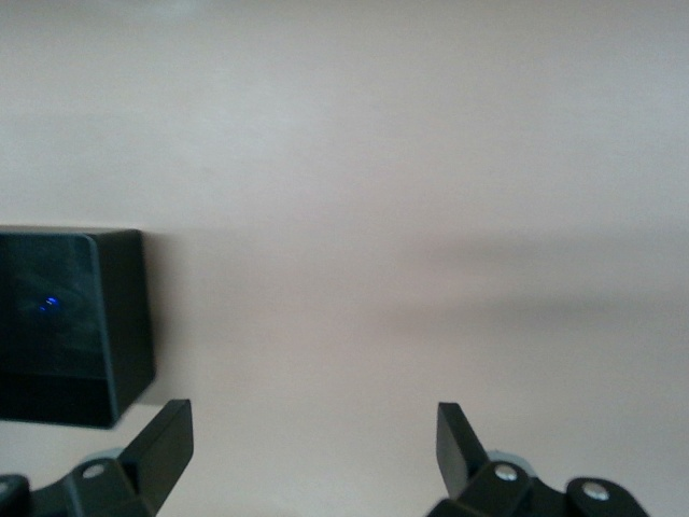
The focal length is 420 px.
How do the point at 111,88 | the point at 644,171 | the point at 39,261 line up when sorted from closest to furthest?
the point at 644,171 < the point at 111,88 < the point at 39,261

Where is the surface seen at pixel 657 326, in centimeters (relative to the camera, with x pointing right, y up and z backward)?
(36.9, -7.9, -49.1)

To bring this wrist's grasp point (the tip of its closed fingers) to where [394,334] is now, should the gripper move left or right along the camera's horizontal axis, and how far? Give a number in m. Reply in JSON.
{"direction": "right", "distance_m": 0.072}

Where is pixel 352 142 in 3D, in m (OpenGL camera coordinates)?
(0.006, 0.139, -0.494)

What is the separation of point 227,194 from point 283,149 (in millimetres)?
93

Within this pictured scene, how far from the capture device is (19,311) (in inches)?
23.42

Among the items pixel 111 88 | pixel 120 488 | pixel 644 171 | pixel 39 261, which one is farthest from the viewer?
pixel 39 261

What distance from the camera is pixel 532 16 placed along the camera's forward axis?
1.451 ft

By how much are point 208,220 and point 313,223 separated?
5.47 inches

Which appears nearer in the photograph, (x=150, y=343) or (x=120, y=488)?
(x=120, y=488)

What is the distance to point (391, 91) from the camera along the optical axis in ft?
1.56

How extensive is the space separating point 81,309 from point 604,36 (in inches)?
28.68

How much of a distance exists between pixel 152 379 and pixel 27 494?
531 millimetres

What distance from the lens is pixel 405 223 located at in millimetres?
505

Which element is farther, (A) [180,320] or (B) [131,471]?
(A) [180,320]

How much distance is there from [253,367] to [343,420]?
144 mm

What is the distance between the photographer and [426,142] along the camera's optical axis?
0.48 metres

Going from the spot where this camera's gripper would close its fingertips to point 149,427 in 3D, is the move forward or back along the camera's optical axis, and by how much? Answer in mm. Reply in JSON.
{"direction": "back", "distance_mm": 36}

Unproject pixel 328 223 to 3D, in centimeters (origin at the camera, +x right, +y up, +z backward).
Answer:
(-2.3, 4.5, -51.7)

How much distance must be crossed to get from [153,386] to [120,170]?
1.001ft

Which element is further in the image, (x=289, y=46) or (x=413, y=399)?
(x=413, y=399)

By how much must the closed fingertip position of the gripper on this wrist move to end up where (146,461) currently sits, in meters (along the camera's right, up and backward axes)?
(-0.045, 0.004, 0.049)

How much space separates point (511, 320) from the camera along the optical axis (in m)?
0.51

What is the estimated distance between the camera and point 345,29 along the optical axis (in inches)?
18.47

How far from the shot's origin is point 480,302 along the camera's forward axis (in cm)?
51.3

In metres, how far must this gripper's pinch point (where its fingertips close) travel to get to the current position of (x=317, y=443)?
0.46

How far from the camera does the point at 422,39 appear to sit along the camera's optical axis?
0.46 m
